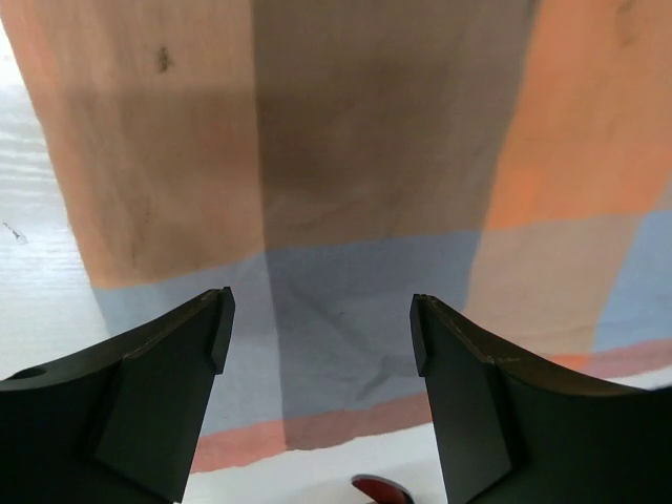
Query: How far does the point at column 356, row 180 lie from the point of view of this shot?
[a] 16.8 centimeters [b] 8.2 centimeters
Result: a
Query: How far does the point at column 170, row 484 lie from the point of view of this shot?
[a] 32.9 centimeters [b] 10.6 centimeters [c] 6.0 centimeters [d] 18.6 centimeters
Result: b
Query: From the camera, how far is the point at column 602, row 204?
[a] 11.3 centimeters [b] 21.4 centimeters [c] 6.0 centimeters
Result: b
